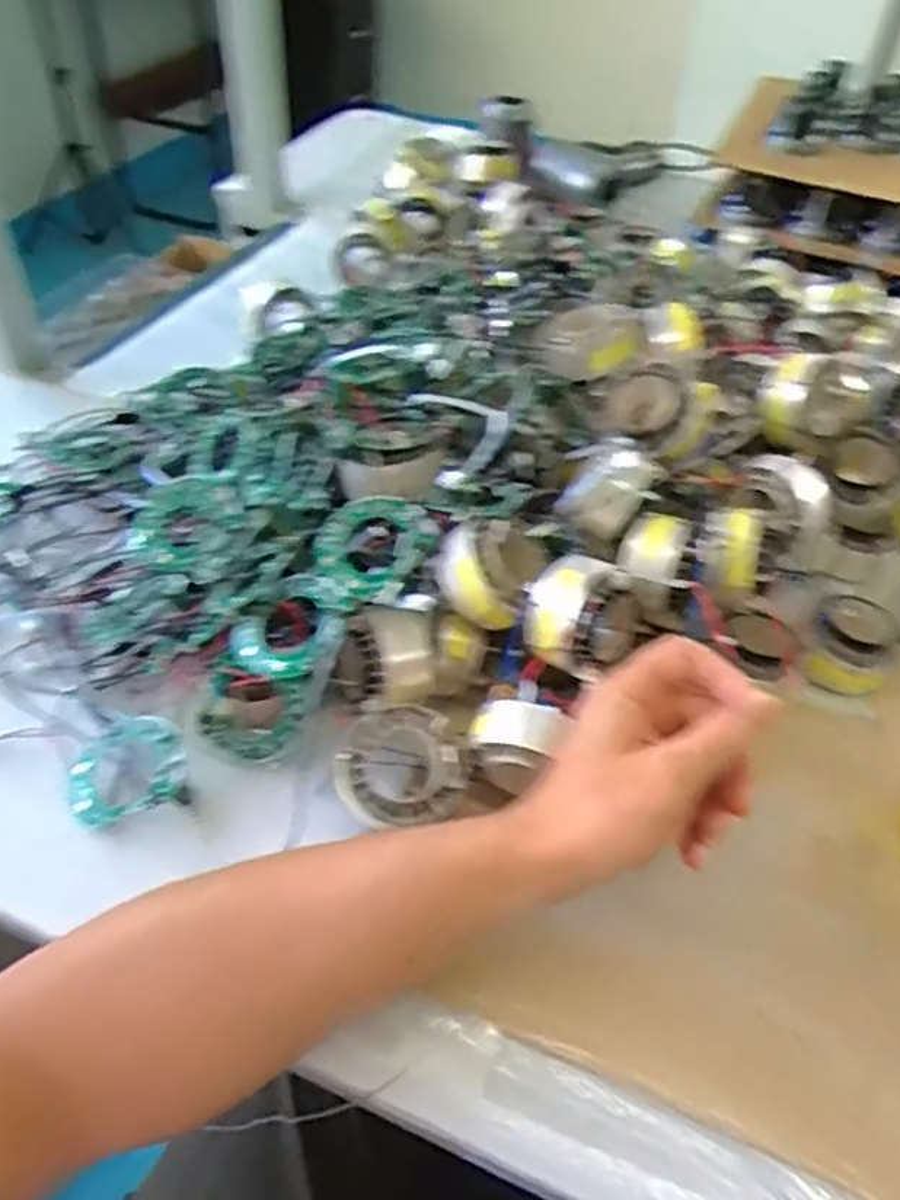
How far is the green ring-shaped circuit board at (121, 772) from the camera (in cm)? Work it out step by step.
Edge pixels: (68, 772), (187, 772)
Actual span ≈ 6.7 cm
Span in pixels = 187 - 68 = 119 px
Focal length ≈ 840 px
Depth = focal length × actual span / span in pixels = 840 × 6.7 / 119 = 47.3 cm
